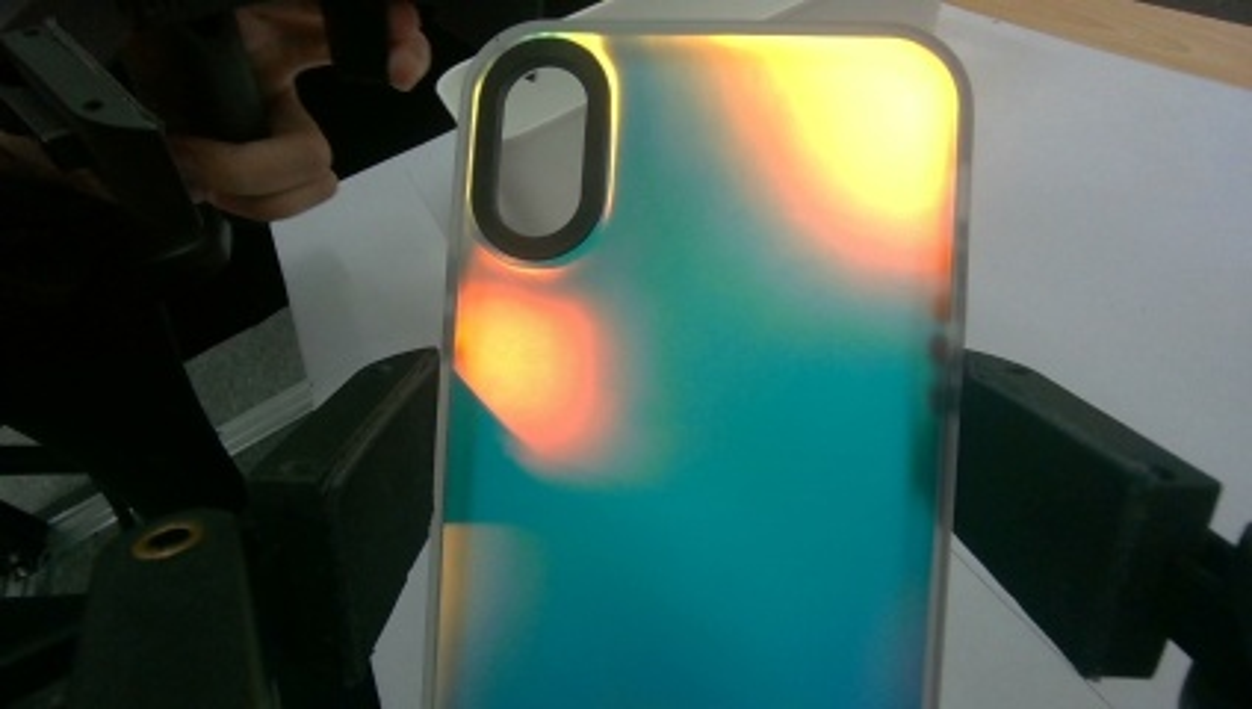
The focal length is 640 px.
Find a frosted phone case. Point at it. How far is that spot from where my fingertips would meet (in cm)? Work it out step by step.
Where the fingertips would meet: pixel (675, 391), depth ≈ 11.2 cm
Frosted phone case: pixel (707, 344), depth ≈ 8.0 cm
Ahead = object depth − fingertip depth = 8.0 − 11.2 = -3.2 cm
Right of the fingertips ≈ 0.1 cm
Down from the fingertips ≈ -0.8 cm
Straight-line distance = √(ahead² + right² + down²) = √((-3.2)² + 0.1² + (-0.8)²) = 3.3 cm
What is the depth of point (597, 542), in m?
0.08
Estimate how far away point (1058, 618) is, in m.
0.07
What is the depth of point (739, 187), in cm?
8.1
